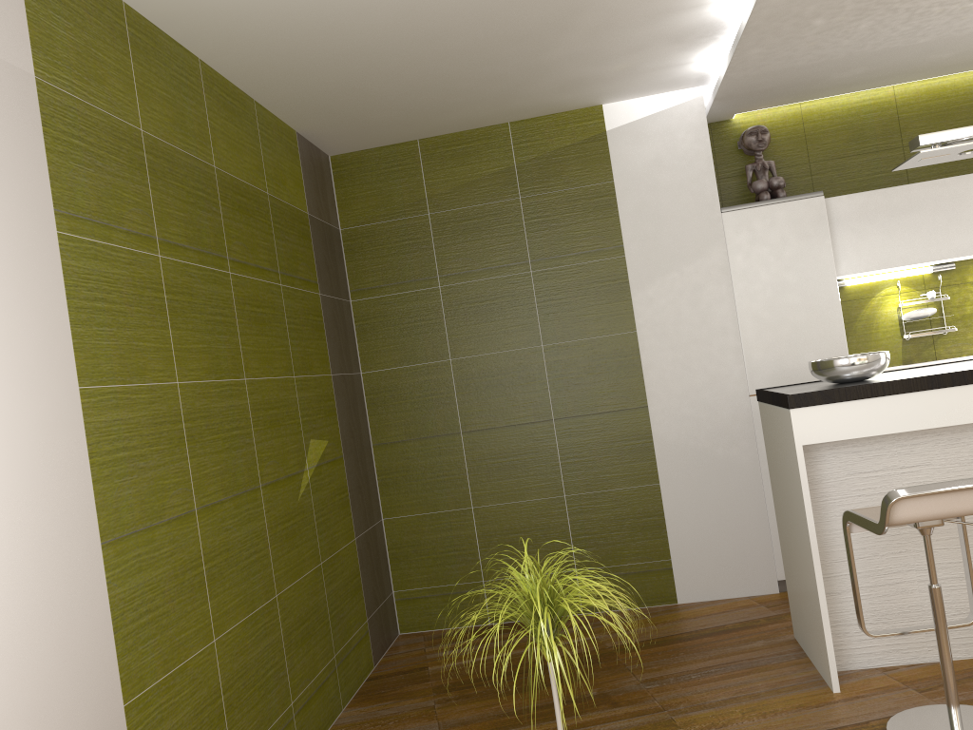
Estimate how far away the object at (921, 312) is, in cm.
475.5
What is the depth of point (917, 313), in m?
4.729
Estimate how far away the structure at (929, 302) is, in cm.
478.1
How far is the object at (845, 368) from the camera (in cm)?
347.9
